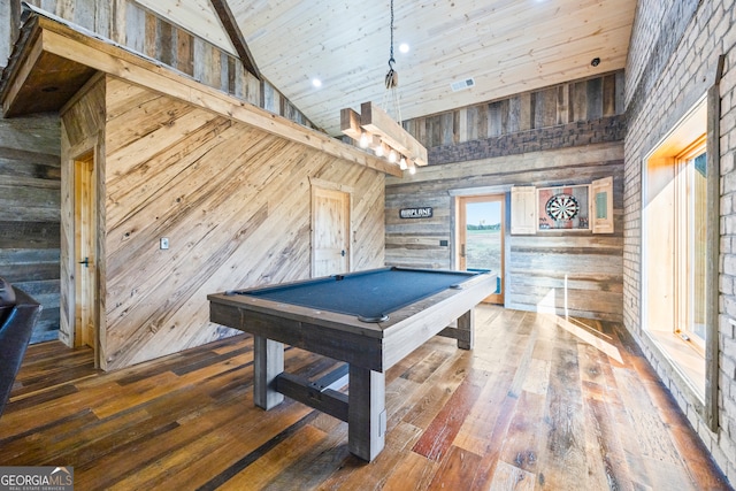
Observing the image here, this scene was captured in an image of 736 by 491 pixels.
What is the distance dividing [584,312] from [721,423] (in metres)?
3.13

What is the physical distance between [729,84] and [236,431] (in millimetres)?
3278

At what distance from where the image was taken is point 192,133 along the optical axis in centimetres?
317

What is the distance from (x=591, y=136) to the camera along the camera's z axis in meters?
4.32

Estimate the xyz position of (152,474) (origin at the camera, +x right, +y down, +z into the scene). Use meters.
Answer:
(-1.07, 1.13, 1.52)

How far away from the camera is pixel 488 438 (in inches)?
71.4

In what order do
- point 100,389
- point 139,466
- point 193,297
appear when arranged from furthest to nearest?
point 193,297 > point 100,389 > point 139,466

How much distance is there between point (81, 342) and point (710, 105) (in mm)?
5547

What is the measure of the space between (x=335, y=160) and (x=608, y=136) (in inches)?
155

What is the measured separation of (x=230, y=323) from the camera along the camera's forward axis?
76.7 inches

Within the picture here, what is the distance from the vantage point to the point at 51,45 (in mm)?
2160

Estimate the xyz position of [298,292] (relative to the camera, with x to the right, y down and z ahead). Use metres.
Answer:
(-0.54, 0.36, 2.38)

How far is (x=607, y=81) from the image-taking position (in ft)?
13.8

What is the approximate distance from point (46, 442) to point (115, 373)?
3.13 feet

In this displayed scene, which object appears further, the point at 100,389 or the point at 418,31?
the point at 418,31

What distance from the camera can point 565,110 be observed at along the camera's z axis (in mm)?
4480

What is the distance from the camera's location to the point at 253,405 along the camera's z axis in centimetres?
215

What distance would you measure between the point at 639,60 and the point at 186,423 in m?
5.15

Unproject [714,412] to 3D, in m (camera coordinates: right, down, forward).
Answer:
(1.83, 0.88, 1.62)

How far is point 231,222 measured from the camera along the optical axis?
142 inches

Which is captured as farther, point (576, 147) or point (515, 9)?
point (576, 147)

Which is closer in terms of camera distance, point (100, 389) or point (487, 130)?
point (100, 389)

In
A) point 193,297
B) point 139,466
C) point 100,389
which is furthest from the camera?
point 193,297
